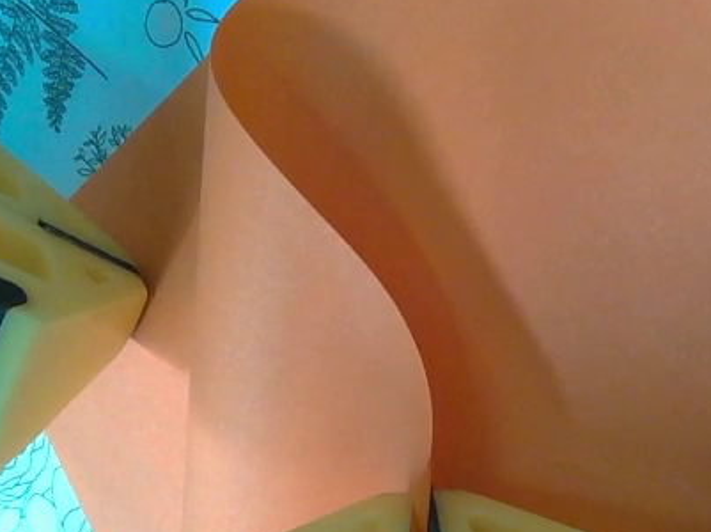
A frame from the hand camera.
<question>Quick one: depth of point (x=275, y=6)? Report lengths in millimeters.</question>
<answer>101</answer>
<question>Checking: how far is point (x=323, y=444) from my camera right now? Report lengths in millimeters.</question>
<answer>101</answer>
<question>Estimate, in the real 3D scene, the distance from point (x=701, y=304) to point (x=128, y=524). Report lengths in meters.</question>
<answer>0.110</answer>
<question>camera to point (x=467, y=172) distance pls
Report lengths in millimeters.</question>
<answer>88</answer>
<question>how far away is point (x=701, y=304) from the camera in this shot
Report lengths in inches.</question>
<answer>3.0</answer>
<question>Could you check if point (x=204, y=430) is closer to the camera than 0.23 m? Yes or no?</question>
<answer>Yes.</answer>
